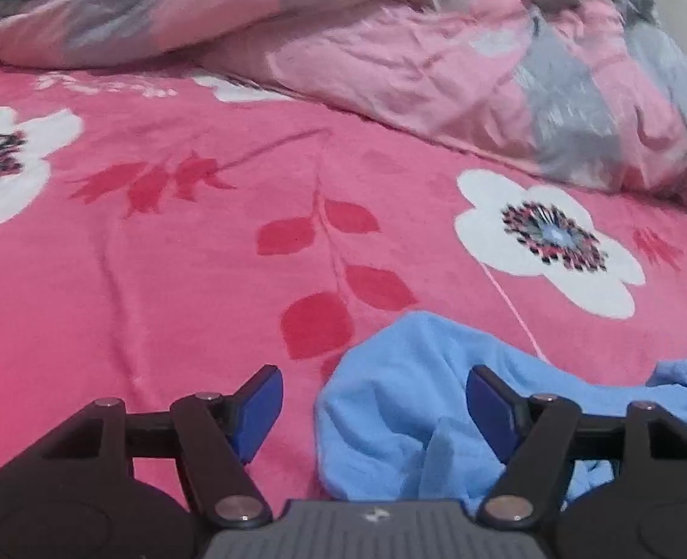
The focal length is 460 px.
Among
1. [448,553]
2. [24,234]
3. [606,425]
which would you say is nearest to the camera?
[448,553]

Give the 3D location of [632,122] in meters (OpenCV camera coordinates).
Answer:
(0.431, -0.236, 0.561)

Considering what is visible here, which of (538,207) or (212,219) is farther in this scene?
(538,207)

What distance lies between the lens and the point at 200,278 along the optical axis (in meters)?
0.28

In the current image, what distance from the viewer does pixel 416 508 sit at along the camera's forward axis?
61mm

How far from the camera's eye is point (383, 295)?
31.1 centimetres

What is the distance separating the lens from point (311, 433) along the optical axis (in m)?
0.21

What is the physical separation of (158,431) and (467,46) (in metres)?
0.69

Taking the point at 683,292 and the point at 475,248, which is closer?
the point at 475,248

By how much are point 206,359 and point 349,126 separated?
1.241 feet

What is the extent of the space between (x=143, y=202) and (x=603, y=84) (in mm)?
640

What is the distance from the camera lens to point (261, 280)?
29.1 centimetres

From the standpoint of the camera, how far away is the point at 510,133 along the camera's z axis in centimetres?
55.4

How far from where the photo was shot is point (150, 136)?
16.02 inches

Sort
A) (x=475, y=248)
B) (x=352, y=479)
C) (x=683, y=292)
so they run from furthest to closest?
(x=683, y=292)
(x=475, y=248)
(x=352, y=479)

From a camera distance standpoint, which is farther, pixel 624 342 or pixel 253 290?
pixel 624 342

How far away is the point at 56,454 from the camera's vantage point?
2.81 inches

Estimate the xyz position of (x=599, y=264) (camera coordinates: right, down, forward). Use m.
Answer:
(0.267, -0.014, 0.427)

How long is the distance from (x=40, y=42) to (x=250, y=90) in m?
0.31

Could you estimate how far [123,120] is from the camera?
41.6 cm

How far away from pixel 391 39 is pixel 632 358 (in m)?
0.51

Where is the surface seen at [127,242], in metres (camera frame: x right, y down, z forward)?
(-0.147, -0.024, 0.287)

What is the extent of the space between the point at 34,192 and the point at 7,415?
206mm
